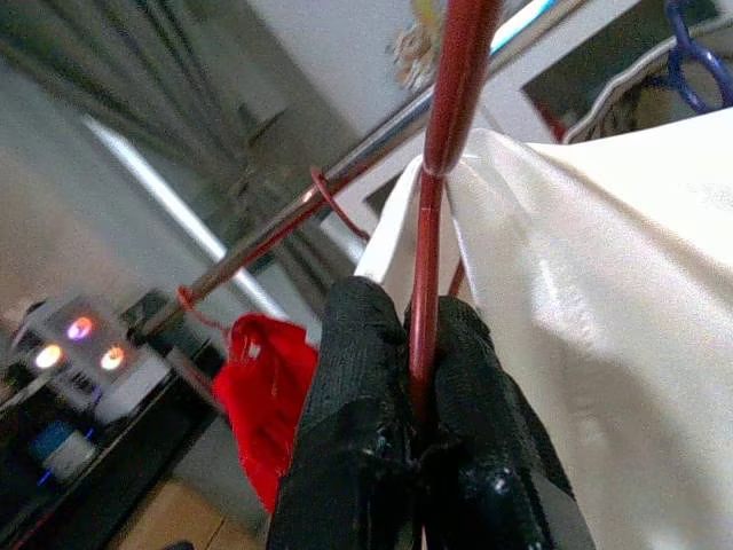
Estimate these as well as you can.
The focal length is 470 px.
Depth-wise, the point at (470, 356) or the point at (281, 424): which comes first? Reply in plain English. The point at (470, 356), I think.
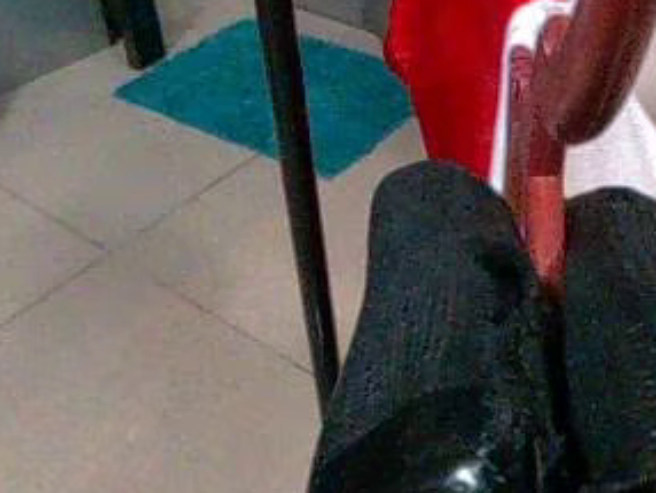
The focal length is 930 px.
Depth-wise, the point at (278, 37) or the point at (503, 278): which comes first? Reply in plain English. The point at (503, 278), I think.
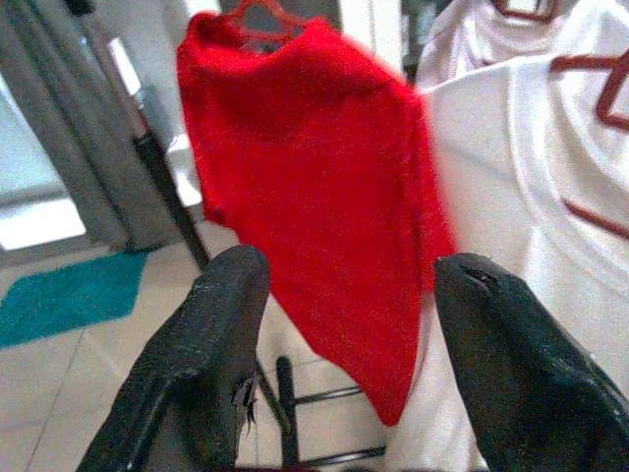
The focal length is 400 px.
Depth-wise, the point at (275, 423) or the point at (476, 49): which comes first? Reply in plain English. The point at (476, 49), I think.
